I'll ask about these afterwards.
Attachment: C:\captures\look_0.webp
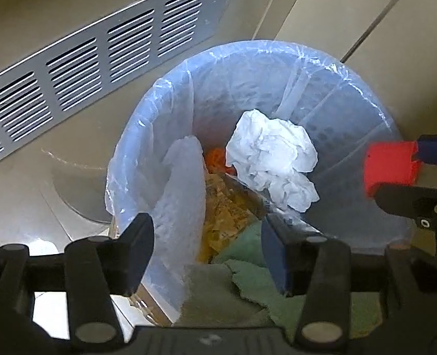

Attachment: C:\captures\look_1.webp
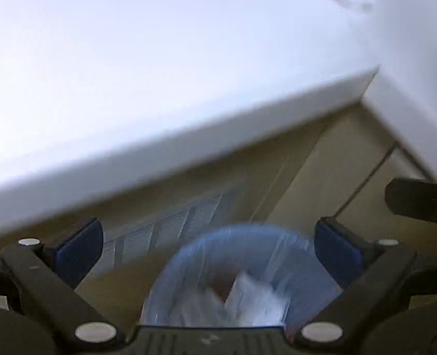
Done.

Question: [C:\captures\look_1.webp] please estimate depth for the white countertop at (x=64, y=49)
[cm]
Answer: About 21.6 centimetres.

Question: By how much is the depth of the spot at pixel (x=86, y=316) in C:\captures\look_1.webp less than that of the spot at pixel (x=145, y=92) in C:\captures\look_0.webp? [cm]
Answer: 22.5 centimetres.

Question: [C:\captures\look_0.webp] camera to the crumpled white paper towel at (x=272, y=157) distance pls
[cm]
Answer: About 36.4 centimetres.

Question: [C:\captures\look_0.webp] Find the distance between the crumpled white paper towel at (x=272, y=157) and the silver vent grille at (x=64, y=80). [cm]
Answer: About 21.4 centimetres.

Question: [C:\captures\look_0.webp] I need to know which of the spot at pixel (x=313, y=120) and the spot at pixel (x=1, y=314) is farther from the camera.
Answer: The spot at pixel (x=313, y=120).

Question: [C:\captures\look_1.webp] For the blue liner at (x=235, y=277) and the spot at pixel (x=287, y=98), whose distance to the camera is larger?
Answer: The blue liner at (x=235, y=277).

